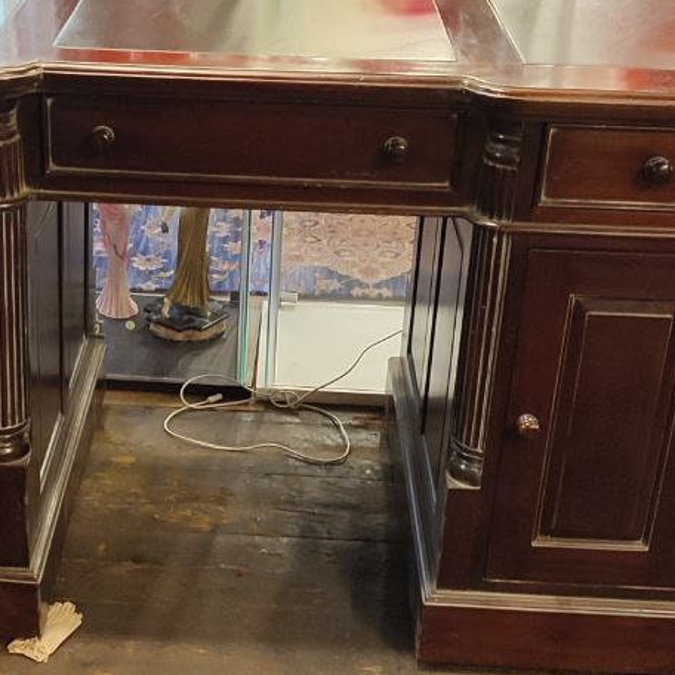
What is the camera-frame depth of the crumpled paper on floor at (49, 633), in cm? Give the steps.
Edge pixels: (19, 658), (74, 604)
Actual size parallel to the image plane ≈ 11.2 cm
Size in pixels = √((74 − 19)² + (658 − 604)²) = 77 px
Focal length ≈ 1300 px
Distance from the camera = focal length × actual size ÷ size in pixels = 1300 × 11.2 ÷ 77 = 189.1 cm
